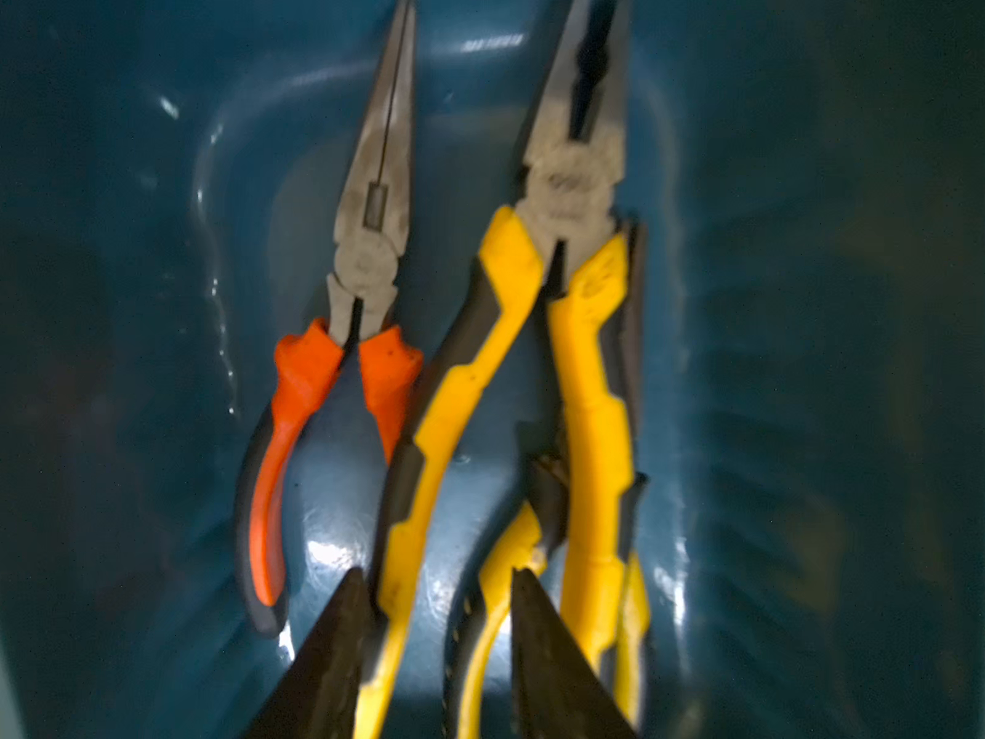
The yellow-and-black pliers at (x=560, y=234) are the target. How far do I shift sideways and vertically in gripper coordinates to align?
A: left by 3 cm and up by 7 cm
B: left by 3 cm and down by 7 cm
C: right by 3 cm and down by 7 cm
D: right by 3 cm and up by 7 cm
D
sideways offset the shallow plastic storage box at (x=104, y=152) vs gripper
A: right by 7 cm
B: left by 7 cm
B
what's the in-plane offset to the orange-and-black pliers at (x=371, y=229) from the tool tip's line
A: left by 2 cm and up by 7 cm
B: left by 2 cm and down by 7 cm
A
